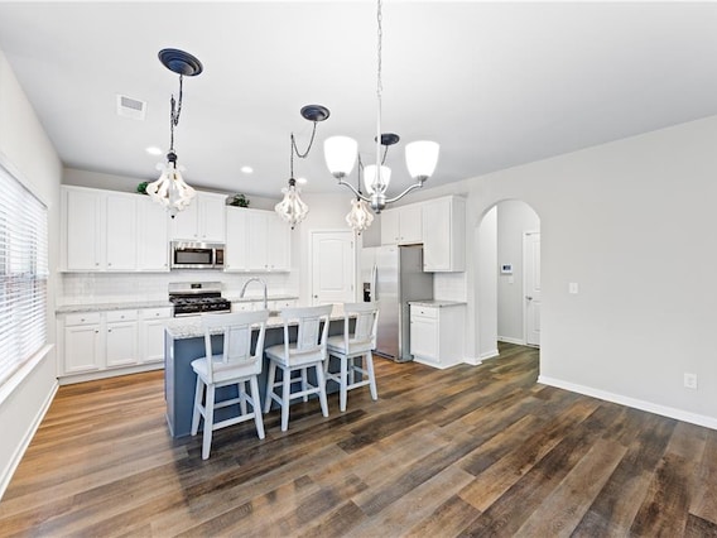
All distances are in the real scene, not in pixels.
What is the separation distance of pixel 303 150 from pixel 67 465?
3253 millimetres

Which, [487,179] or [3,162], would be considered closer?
[3,162]

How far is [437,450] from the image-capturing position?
8.49 feet

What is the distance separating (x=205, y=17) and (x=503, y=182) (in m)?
3.78

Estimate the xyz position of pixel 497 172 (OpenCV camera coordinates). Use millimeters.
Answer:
(1820, -1258, 4521)

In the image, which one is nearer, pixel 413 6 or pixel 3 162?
pixel 413 6

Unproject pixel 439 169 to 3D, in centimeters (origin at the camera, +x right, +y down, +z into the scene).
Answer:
(105, -127, 445)

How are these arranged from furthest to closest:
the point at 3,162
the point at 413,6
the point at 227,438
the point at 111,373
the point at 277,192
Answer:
the point at 277,192
the point at 111,373
the point at 227,438
the point at 3,162
the point at 413,6

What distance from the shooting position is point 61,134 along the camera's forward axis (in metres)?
3.34

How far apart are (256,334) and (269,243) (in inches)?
111

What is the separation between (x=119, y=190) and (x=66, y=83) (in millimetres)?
2638

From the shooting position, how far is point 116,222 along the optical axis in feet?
14.8

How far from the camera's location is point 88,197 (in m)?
4.31

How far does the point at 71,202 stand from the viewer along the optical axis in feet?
13.8

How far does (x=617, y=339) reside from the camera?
3.49m

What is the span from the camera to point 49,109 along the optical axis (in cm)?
282

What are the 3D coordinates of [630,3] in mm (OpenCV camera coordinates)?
(1327, -1295, 1687)

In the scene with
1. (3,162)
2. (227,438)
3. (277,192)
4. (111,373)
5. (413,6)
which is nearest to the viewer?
(413,6)

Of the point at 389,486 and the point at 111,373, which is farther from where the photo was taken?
the point at 111,373

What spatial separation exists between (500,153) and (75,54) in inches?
146

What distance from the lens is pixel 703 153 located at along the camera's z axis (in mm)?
2977

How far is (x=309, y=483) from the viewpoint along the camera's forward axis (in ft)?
7.20

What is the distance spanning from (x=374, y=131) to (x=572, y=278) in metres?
2.67
